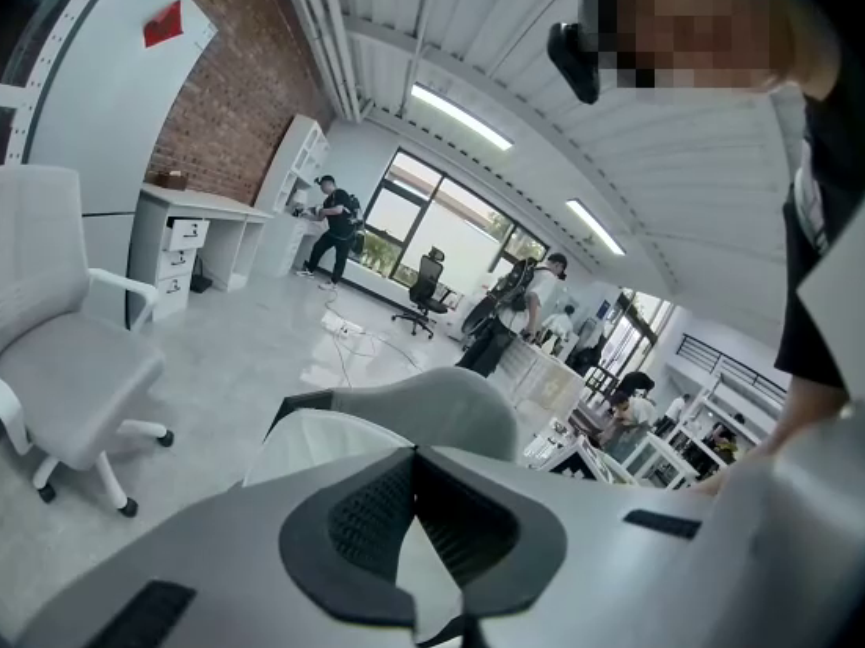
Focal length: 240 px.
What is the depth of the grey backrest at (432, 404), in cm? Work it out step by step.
Real size ~ 40.4 cm
Edges: (344, 389), (516, 420)
Apparent size = sqrt((516 - 344)**2 + (420 - 389)**2) = 175 px
Distance = focal length * real size / apparent size = 240 * 40.4 / 175 = 55.4 cm
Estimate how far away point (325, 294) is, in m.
2.906
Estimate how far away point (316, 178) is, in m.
2.912
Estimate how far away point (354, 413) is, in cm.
54.6
